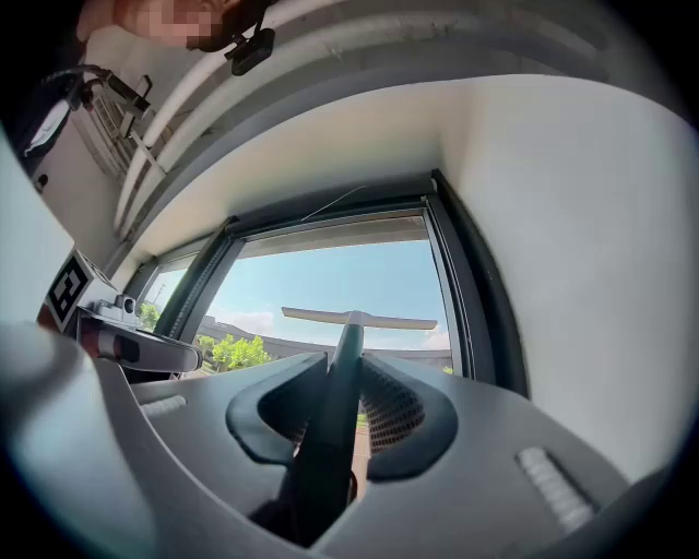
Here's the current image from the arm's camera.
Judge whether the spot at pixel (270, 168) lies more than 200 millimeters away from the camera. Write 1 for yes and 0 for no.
1
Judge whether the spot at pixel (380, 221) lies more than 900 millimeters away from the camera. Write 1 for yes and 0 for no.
0
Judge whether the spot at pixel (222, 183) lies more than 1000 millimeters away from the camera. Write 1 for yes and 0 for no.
0
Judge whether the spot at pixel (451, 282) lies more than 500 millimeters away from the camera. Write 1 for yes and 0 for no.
0
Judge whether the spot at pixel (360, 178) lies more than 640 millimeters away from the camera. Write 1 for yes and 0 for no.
0
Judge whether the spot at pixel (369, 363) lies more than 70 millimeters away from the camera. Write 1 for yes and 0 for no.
1
